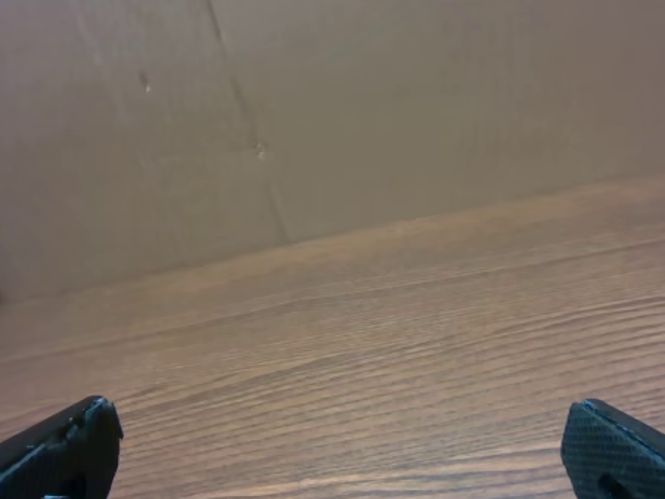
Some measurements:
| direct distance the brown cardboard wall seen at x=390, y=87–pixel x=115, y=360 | 42.3 centimetres |
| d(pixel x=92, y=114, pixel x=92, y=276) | 23.4 centimetres |
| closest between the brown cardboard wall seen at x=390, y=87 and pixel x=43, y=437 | pixel x=43, y=437 |
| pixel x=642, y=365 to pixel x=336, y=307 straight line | 26.2 centimetres |
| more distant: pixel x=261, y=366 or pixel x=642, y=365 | pixel x=261, y=366 |
